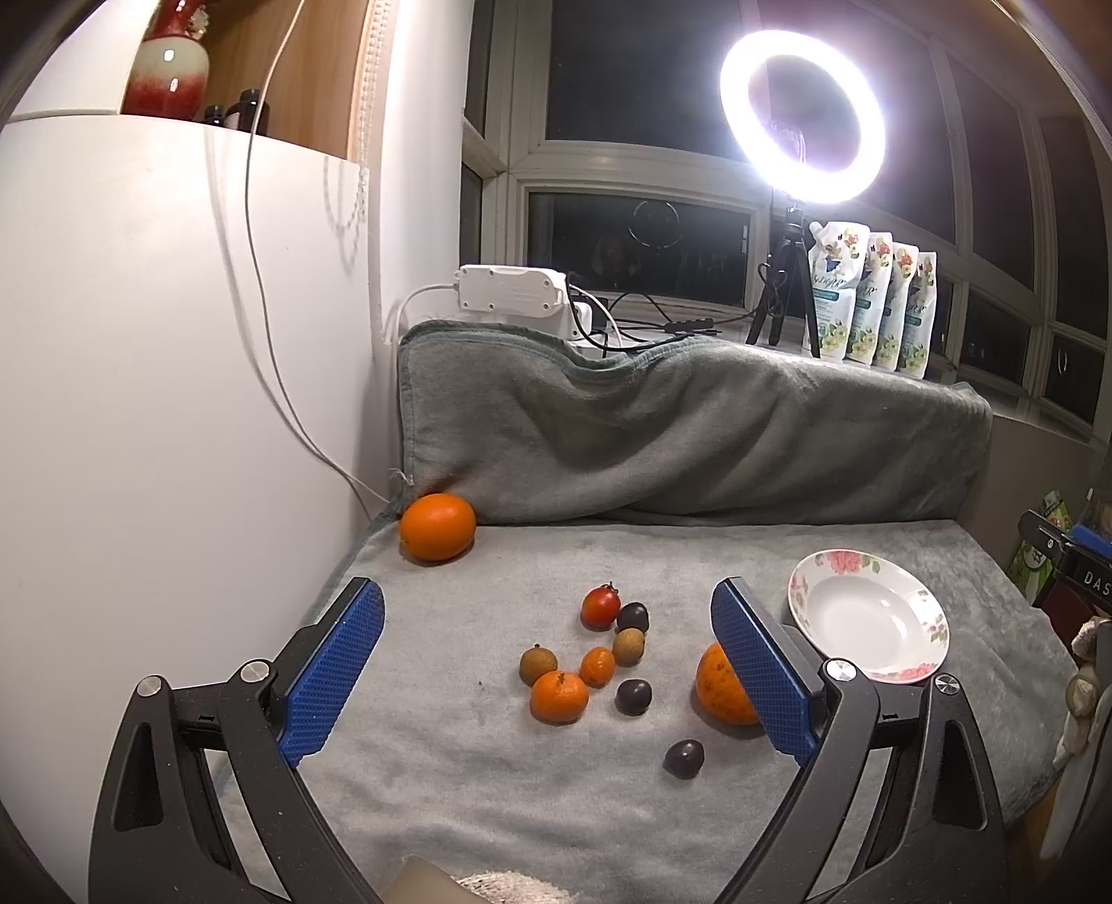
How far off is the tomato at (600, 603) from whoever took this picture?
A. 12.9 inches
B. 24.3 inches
A
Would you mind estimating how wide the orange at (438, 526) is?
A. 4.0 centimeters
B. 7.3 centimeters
B
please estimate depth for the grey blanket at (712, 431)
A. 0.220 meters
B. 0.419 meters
B
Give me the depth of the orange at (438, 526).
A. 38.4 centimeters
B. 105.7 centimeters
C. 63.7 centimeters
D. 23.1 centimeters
A
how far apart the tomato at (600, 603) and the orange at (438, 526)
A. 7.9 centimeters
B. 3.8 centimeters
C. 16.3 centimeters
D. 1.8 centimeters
C
